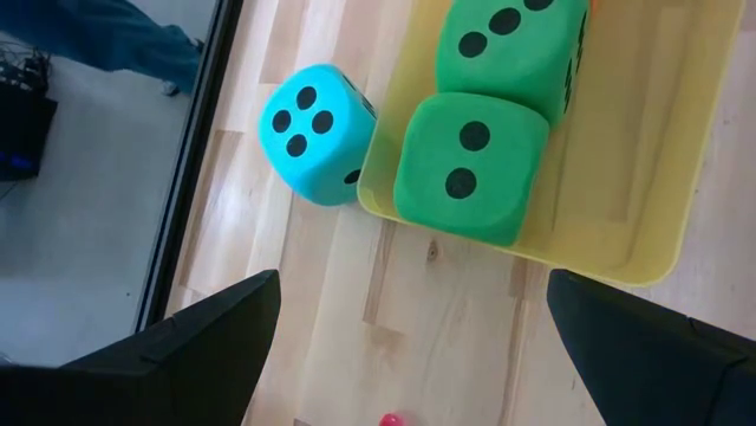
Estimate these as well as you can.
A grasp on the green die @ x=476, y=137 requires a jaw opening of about 75 millimetres.
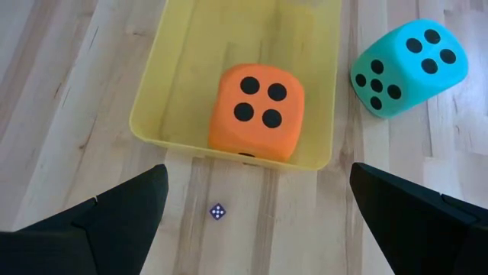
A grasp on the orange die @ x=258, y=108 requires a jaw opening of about 77 millimetres.
